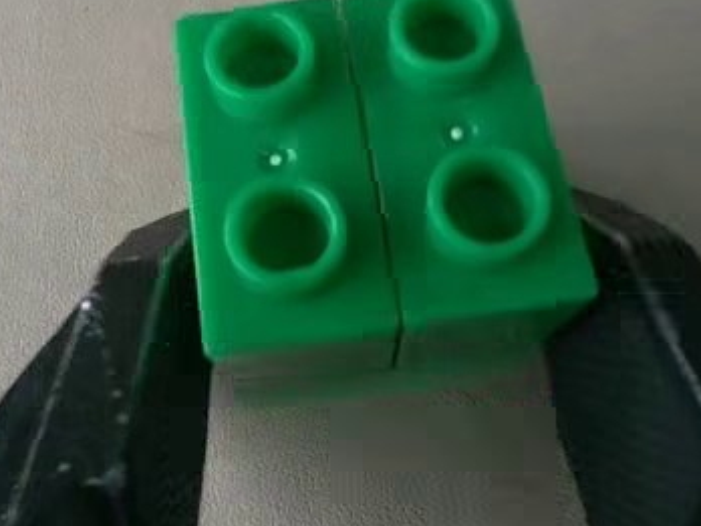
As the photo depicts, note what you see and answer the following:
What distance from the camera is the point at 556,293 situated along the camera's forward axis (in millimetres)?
73

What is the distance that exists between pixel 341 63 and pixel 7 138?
0.196 ft

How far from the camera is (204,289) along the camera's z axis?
0.07m

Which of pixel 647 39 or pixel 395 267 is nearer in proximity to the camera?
pixel 395 267

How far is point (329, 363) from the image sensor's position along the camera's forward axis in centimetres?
8.0

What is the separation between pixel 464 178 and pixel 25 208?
6.6cm

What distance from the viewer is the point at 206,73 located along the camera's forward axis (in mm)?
78

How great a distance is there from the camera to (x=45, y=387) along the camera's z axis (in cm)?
6.6

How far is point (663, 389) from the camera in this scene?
67 mm

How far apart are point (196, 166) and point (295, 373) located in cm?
2.4

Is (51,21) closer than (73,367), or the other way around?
(73,367)

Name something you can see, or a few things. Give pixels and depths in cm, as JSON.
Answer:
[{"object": "green cube", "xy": [379, 172], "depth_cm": 7.5}]

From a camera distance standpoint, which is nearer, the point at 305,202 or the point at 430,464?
the point at 305,202

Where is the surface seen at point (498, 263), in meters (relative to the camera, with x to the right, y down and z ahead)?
(0.013, 0.000, 0.071)

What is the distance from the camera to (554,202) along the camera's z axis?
0.07m

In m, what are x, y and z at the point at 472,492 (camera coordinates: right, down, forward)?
(0.014, 0.026, 0.095)

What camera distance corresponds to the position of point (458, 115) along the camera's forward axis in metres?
0.08
